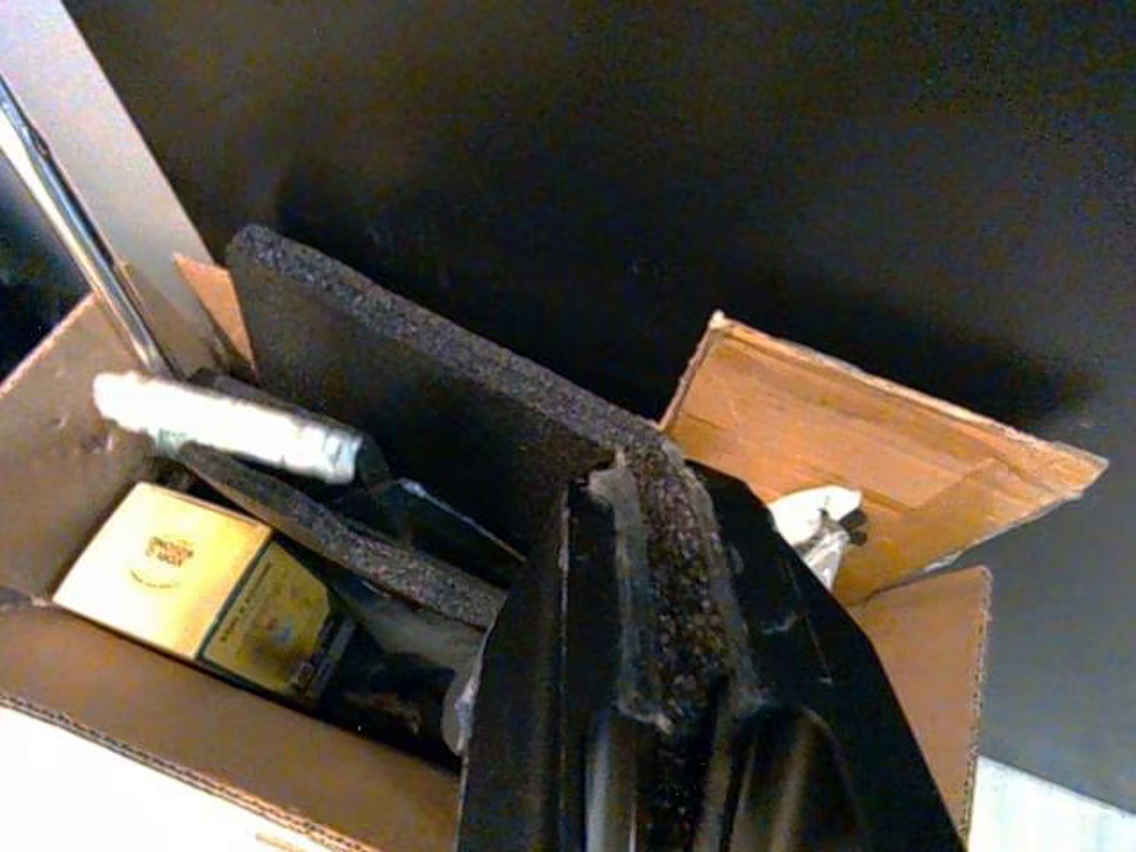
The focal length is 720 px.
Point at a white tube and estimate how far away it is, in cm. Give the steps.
Position in the image: (222, 426)
Edge pixels: (92, 399), (355, 460)
Apparent span = sqrt((355 - 92)^2 + (460 - 399)^2) = 270 px
True span ≈ 14.7 cm
Distance = focal length * true span / apparent span = 720 * 14.7 / 270 = 39.2 cm
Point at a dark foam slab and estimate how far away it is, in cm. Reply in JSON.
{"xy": [428, 407], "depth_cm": 36.2}
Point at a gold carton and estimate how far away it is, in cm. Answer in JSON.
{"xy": [197, 577], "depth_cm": 37.6}
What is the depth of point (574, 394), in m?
0.34
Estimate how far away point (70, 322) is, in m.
0.37
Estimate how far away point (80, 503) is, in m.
0.40
